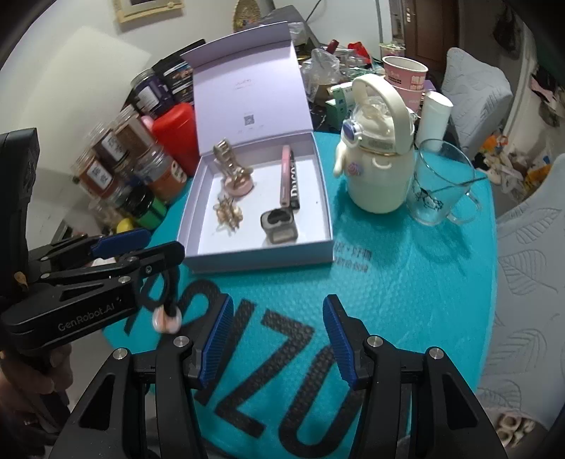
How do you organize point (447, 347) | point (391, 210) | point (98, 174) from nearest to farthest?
point (447, 347) → point (391, 210) → point (98, 174)

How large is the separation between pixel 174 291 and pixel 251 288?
0.436 feet

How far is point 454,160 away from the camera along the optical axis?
0.214m

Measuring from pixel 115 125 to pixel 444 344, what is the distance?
631 mm

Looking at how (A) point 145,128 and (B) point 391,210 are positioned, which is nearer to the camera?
(B) point 391,210

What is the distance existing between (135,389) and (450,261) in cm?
36.0

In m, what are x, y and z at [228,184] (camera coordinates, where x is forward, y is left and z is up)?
(0.377, 0.089, 0.101)

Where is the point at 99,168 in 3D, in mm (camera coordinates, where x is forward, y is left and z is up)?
(311, 360, 145)

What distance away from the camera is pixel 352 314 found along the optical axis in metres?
0.251

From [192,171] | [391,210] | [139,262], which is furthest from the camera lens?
[192,171]

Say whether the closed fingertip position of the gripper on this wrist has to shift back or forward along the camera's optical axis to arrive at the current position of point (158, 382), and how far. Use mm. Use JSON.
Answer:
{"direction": "back", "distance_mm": 77}

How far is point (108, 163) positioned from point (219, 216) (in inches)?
10.86

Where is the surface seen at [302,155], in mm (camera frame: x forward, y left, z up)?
(396, -47, 165)

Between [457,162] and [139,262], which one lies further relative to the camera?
[457,162]

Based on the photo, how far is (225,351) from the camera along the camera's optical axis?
0.869 ft

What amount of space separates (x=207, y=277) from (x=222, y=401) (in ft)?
0.625

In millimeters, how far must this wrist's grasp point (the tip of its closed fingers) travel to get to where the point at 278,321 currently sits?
156

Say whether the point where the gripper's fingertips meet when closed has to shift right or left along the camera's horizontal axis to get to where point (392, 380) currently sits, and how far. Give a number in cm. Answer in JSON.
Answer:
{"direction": "right", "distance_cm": 3.6}

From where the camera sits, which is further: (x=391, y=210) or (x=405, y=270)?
(x=391, y=210)

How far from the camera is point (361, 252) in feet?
0.943

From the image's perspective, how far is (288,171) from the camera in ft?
1.101

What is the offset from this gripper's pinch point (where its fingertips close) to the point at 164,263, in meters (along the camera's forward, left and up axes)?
(0.004, 0.078, 0.021)

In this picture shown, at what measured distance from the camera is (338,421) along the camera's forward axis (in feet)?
0.619

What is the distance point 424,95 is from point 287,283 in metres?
0.419

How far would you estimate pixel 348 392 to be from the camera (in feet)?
0.676

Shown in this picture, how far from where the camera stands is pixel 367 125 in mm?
199

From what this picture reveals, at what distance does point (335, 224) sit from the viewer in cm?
31.8
